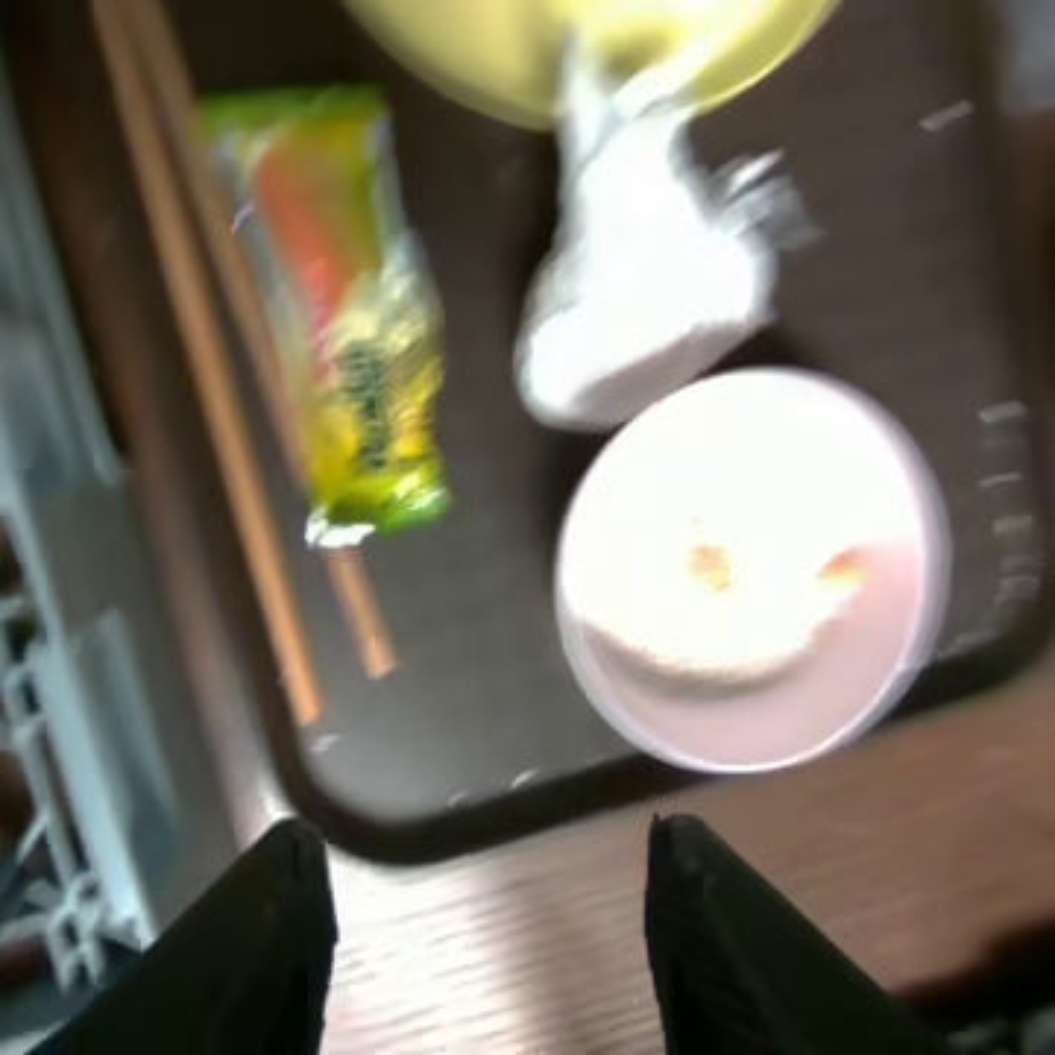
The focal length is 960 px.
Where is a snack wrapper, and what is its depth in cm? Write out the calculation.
Location: (303, 142)
Opposite edges: (291, 93), (398, 526)
Size in the image = sqrt((398 - 291)^2 + (526 - 93)^2) = 446 px
True size: about 13.7 cm
Depth = focal length * true size / size in the image = 960 * 13.7 / 446 = 29.5 cm
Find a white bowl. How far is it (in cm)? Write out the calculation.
Location: (824, 449)
Opposite edges: (753, 370), (753, 769)
Size in the image = 769 - 370 = 399 px
True size: about 12.3 cm
Depth = focal length * true size / size in the image = 960 * 12.3 / 399 = 29.6 cm
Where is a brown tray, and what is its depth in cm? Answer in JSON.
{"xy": [452, 751], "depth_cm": 31.7}
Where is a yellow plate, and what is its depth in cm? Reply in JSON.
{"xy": [479, 45], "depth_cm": 29.5}
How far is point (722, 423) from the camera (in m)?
0.297
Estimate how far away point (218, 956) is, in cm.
7.3
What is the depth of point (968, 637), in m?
0.346
